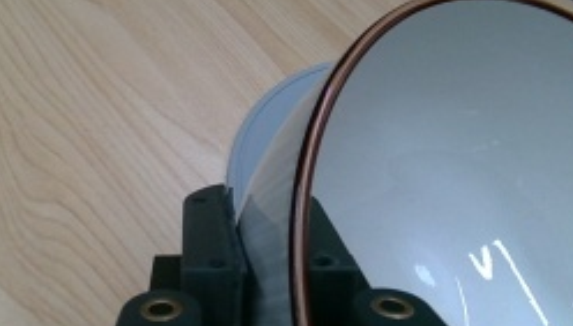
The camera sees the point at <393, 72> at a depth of 13.1 cm.
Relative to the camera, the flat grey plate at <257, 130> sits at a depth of 22.8 cm.
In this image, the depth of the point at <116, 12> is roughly 25.9 cm.
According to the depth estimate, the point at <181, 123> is 22.8 cm from the camera.
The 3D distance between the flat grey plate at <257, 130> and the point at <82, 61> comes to 9.4 cm.
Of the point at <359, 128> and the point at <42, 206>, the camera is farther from the point at <42, 206>.
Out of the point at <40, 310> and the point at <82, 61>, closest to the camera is the point at <40, 310>.
